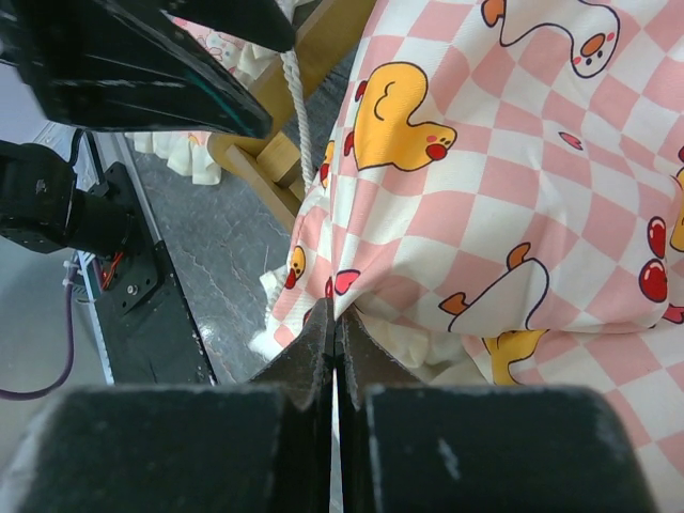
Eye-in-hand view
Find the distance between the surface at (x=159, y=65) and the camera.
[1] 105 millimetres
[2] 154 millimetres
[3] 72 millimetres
[2] 154 millimetres
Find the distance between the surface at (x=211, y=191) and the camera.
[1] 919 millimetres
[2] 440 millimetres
[2] 440 millimetres
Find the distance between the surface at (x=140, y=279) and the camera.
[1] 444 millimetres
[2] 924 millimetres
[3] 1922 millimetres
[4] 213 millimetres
[1] 444 millimetres
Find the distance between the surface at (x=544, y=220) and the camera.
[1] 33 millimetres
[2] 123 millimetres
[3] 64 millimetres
[2] 123 millimetres
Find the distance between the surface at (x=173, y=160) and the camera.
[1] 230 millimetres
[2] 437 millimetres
[2] 437 millimetres
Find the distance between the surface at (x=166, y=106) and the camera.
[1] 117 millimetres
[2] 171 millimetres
[2] 171 millimetres
